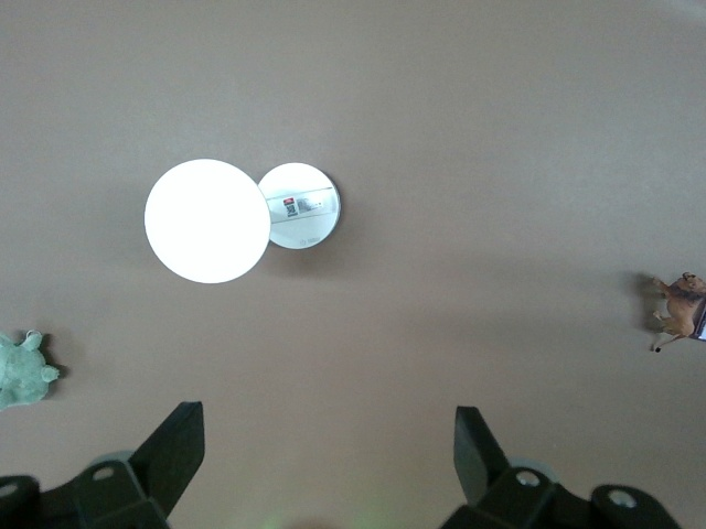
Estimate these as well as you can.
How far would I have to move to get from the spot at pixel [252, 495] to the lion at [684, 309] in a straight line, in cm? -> About 69.8 cm
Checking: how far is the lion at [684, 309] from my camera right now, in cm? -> About 56.8 cm
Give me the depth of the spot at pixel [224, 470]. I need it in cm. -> About 68.7 cm
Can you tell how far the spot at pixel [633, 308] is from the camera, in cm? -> About 62.5 cm
